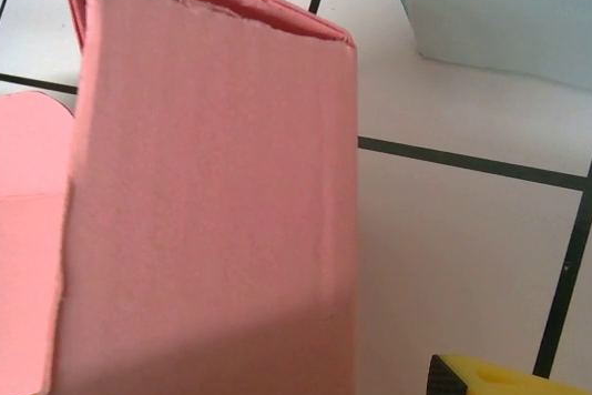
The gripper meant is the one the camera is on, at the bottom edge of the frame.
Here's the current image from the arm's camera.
Operator: lateral offset of the pale blue block at (552, 13) from the gripper fingers in centimeters? Round it. Don't use digits.
Robot: right: six centimetres
Operator: distance from camera to the pale blue block at (552, 13) in centimeters? Round it. Don't use digits.
Robot: ten centimetres
Operator: What vertical offset, in the gripper frame, lies between the pale blue block at (552, 13) and the gripper's approach axis in centimeters? Round it. Don't use digits.
Robot: up: seven centimetres
